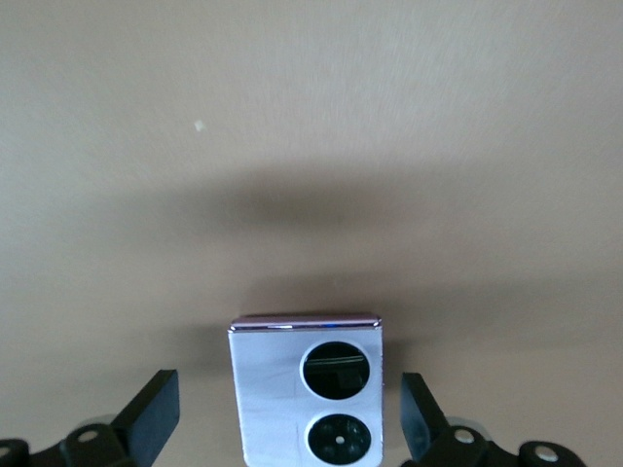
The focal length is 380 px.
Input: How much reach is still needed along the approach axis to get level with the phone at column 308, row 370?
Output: I'd say 12 millimetres.
